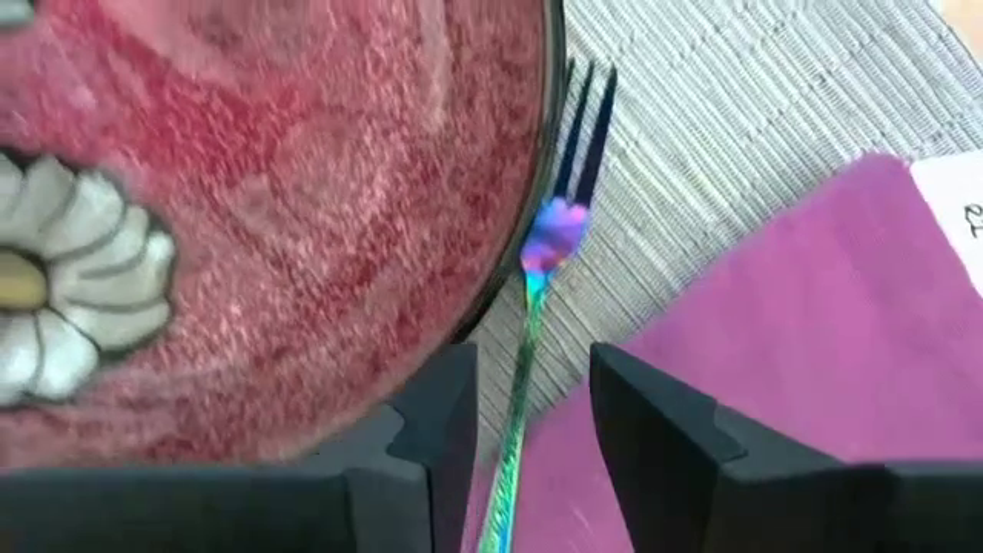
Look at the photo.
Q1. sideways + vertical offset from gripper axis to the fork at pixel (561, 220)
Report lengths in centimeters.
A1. The gripper should go 0.9 cm right and 2.2 cm up.

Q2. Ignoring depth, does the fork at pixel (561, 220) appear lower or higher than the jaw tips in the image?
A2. The fork at pixel (561, 220) is higher in the image.

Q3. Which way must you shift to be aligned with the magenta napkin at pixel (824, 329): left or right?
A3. I'm going with right.

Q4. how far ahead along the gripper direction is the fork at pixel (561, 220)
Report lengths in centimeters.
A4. The fork at pixel (561, 220): 5.0 cm.

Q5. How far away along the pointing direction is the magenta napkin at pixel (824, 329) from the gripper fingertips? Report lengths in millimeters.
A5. I'd say 45 mm.

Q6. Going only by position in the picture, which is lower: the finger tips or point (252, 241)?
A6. The finger tips are lower in the picture.

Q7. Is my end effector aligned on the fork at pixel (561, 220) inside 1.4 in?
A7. Yes.

